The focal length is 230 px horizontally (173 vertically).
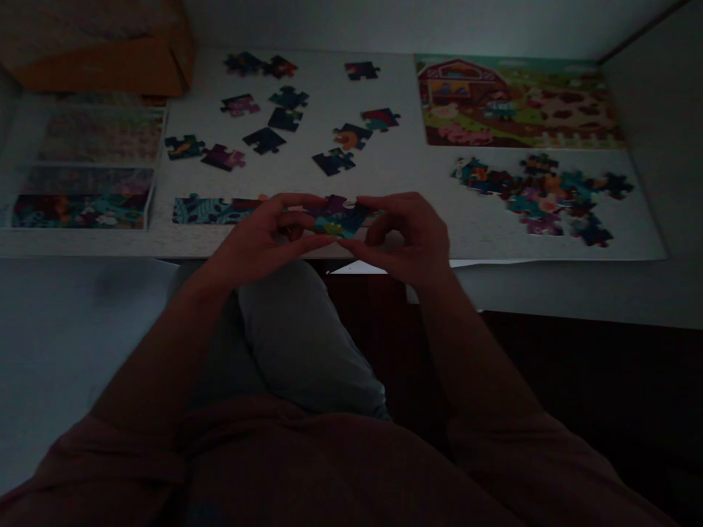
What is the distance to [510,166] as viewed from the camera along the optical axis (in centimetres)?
37.9

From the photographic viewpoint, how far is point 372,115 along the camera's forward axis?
0.342 meters

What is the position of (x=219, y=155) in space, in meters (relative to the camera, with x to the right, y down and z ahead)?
(-0.174, -0.193, 0.269)

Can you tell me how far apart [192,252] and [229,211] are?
0.083 meters

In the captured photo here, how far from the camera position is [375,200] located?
214 millimetres

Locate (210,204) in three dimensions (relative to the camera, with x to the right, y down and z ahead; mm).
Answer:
(-178, -101, 255)

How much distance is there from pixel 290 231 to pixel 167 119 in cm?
28.3

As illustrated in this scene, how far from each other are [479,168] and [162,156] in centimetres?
43.6

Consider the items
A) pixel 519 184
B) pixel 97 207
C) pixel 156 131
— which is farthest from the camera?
pixel 519 184

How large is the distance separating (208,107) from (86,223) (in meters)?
0.268

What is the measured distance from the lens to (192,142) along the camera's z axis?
263 mm

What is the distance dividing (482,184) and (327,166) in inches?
8.58

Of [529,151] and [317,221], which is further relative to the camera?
[529,151]

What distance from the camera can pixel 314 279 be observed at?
1.236 feet

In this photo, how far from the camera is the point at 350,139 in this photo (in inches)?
12.83

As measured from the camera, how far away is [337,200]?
217 mm

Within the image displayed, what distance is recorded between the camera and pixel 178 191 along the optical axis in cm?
24.7

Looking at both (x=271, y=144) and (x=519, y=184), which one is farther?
(x=519, y=184)

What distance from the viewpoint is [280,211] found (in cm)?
20.9

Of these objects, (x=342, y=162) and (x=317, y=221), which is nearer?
(x=317, y=221)

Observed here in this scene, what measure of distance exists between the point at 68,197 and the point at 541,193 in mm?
609

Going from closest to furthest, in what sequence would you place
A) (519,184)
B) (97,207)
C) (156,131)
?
1. (97,207)
2. (156,131)
3. (519,184)

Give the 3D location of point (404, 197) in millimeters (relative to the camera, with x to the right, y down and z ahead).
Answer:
(46, -80, 221)
